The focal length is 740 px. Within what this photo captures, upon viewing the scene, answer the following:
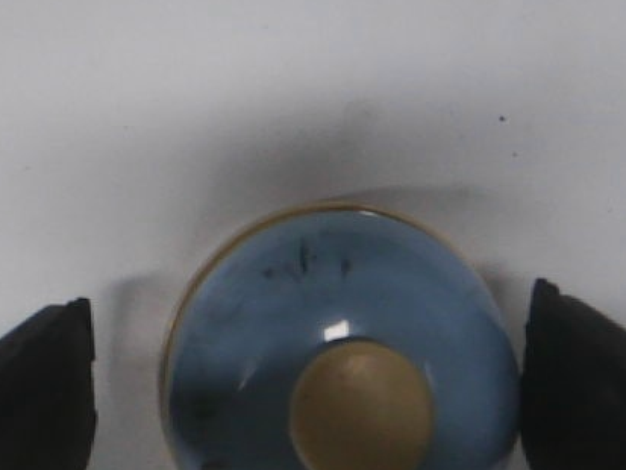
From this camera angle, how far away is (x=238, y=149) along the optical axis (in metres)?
0.15

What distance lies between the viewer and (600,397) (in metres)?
0.09

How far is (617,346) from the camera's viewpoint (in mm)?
95

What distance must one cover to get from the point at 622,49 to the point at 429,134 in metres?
0.04

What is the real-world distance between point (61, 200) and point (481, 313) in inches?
3.31

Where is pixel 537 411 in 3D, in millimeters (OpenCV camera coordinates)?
(34, 26, 116)

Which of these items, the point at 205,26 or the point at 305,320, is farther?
the point at 205,26

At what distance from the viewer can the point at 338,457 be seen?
4.20 inches

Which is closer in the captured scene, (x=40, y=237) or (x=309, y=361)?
(x=309, y=361)

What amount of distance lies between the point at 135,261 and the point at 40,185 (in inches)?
0.96

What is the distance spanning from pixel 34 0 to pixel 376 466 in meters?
0.11

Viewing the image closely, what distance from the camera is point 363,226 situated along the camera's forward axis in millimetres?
124

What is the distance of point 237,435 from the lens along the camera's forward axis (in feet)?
0.37

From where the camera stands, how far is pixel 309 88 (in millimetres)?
152

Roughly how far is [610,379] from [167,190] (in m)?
0.09

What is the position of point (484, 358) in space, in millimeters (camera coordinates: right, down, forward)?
(27, 19, 119)

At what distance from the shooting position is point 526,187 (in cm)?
15.4

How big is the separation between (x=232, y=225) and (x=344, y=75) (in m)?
0.04

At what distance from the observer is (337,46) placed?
15.3cm

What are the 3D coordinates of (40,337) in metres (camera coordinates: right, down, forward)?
(-0.037, 0.014, 0.101)

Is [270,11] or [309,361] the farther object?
[270,11]
